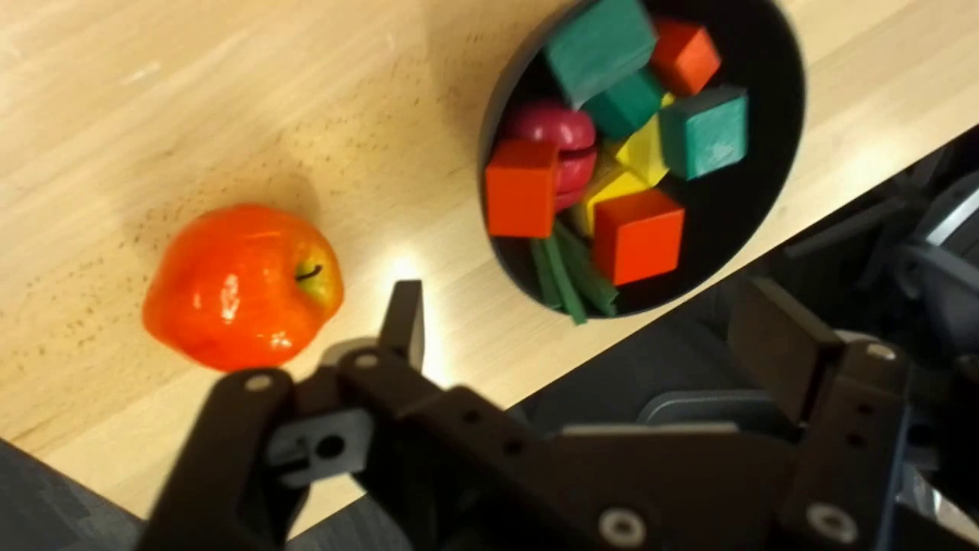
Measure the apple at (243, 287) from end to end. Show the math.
True size ≈ 7.5 cm
Opposite edges: (166, 248), (321, 326)
Apparent size = sqrt((321 - 166)^2 + (326 - 248)^2) = 174 px
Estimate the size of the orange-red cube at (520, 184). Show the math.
True size ≈ 4.7 cm
Opposite edges: (518, 237), (522, 140)
Apparent size = sqrt((522 - 518)^2 + (237 - 140)^2) = 97 px
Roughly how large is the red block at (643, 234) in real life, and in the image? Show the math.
True size ≈ 4.7 cm
Opposite edges: (593, 247), (682, 225)
Apparent size = sqrt((682 - 593)^2 + (247 - 225)^2) = 92 px
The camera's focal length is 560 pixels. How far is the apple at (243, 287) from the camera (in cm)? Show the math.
Distance = focal length * true size / apparent size = 560 * 7.5 / 174 = 24.1 cm
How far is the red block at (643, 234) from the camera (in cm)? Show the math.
Distance = focal length * true size / apparent size = 560 * 4.7 / 92 = 28.6 cm
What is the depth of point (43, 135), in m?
0.244
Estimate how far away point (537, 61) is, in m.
0.275
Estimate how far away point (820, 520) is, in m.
0.067
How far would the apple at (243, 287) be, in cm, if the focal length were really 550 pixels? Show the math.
Distance = focal length * true size / apparent size = 550 * 7.5 / 174 = 23.7 cm
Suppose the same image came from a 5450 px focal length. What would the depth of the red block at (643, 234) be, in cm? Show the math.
Distance = focal length * true size / apparent size = 5450 * 4.7 / 92 = 278.4 cm
